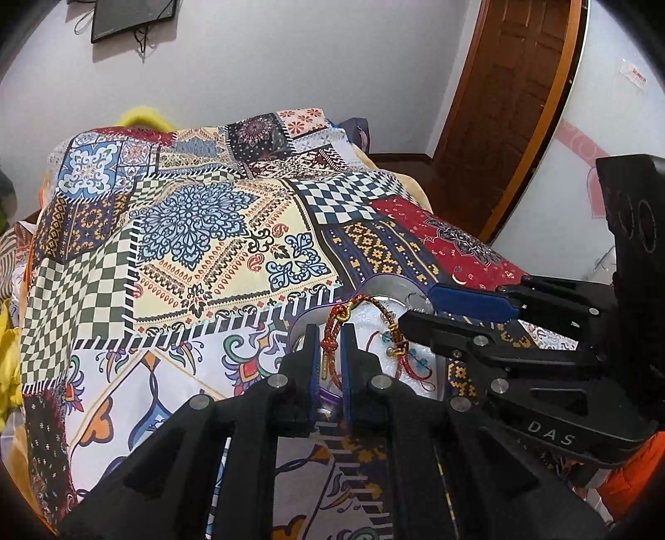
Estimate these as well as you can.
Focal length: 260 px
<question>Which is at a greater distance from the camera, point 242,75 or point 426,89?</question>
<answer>point 426,89</answer>
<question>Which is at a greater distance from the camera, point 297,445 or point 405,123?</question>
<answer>point 405,123</answer>
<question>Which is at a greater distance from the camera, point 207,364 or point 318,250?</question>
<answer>point 318,250</answer>
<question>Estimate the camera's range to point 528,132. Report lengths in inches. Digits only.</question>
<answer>42.8</answer>
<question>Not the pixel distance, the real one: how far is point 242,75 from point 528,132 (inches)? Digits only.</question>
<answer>66.1</answer>
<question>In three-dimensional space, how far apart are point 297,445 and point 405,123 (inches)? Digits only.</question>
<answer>79.0</answer>
